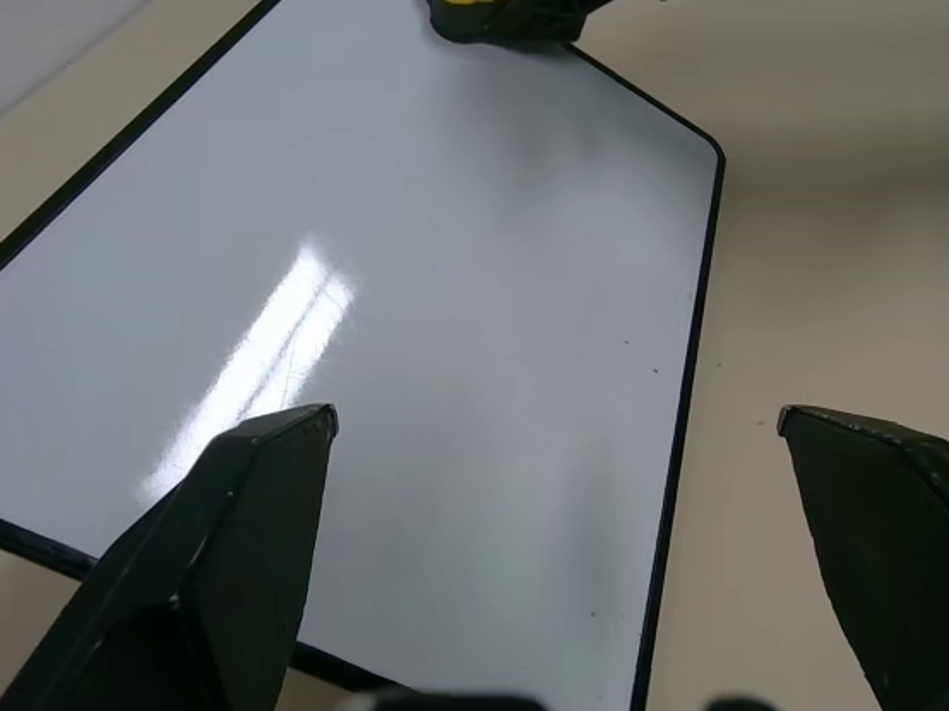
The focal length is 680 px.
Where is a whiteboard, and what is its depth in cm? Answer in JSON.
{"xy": [439, 238], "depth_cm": 22.5}
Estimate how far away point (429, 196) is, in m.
0.231
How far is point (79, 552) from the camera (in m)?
0.134
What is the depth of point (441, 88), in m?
0.256
